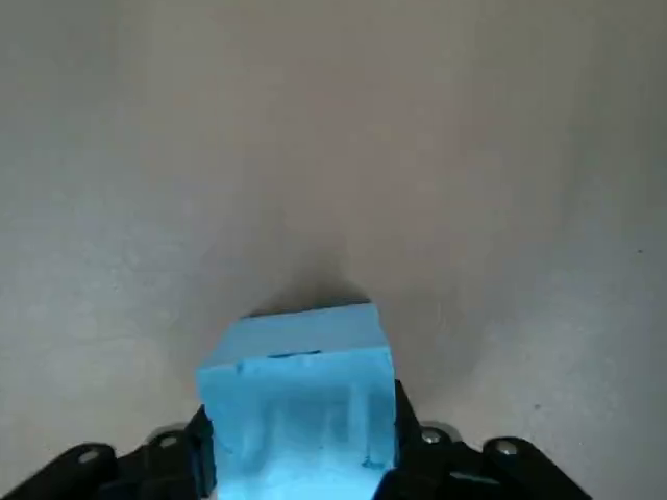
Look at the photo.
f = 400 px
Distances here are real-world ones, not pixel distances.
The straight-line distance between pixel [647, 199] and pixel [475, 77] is 0.089 metres.
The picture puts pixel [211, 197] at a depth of 0.170 metres.
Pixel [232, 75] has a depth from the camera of 0.163 metres.
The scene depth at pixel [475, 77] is 0.162 metres.
